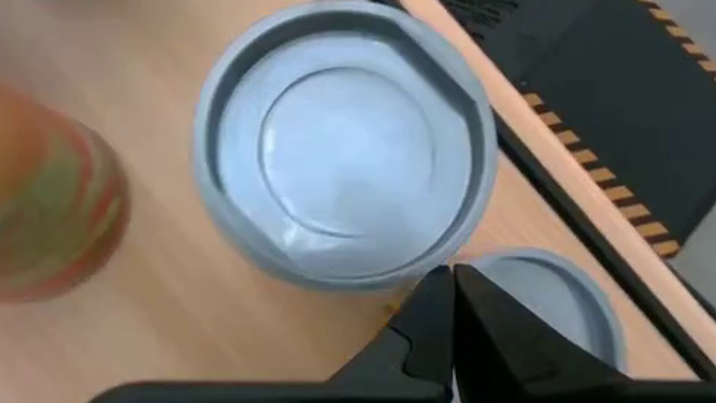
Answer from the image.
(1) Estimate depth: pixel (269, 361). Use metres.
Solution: It's 0.175 m away.
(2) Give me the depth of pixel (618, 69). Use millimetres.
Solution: About 1131 mm.
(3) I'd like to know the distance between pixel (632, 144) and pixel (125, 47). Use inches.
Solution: Around 47.5 in.
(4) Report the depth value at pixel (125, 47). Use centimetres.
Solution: It's 18.4 cm away.
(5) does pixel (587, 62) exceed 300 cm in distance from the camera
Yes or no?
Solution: No.
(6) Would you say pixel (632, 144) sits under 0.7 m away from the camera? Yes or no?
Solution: No.
